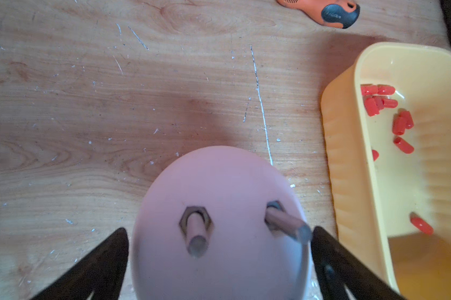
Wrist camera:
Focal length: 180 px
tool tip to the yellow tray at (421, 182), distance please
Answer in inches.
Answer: 11.9 inches away.
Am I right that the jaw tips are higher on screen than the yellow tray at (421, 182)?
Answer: No.
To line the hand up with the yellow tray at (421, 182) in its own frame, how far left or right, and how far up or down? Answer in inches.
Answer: Shift 10.5 inches to the right and 2.8 inches down.
